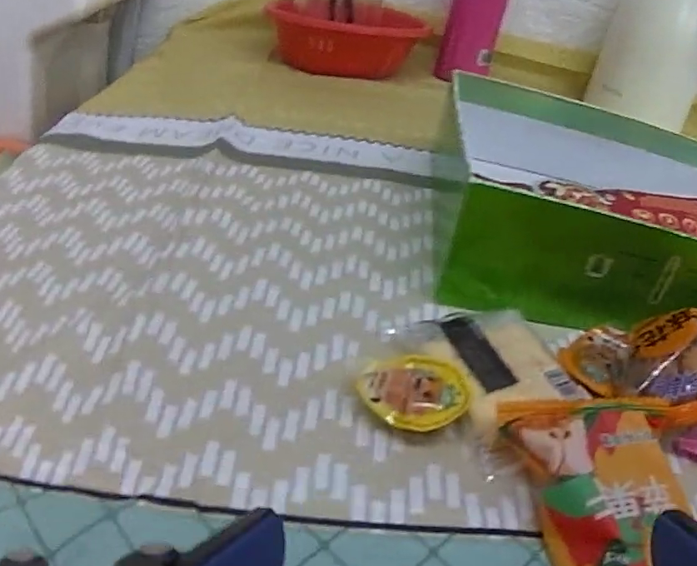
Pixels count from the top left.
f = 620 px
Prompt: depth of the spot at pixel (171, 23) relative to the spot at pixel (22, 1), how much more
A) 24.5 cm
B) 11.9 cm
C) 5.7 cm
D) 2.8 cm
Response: A

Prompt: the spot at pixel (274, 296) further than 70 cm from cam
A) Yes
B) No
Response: B

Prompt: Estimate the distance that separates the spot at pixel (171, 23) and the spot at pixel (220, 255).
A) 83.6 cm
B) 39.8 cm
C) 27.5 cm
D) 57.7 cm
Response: D

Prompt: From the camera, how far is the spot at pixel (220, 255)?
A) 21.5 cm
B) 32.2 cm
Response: B

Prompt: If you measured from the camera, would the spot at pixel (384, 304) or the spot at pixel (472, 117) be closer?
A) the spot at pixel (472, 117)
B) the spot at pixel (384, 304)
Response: B

